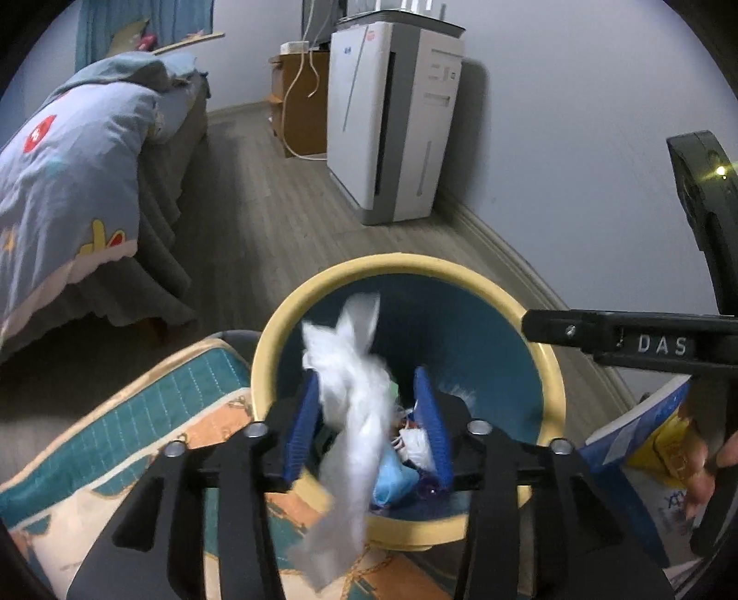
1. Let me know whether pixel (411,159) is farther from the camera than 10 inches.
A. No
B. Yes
B. Yes
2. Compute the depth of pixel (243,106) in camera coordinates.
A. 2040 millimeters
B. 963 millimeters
A. 2040 millimeters
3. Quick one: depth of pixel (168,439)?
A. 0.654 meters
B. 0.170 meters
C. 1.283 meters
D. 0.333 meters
B. 0.170 meters
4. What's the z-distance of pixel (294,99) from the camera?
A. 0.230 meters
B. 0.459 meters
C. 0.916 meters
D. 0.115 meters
C. 0.916 meters
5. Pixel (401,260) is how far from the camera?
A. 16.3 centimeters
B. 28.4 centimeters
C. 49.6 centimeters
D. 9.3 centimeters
B. 28.4 centimeters
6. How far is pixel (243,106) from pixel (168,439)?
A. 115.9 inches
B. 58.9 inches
A. 115.9 inches
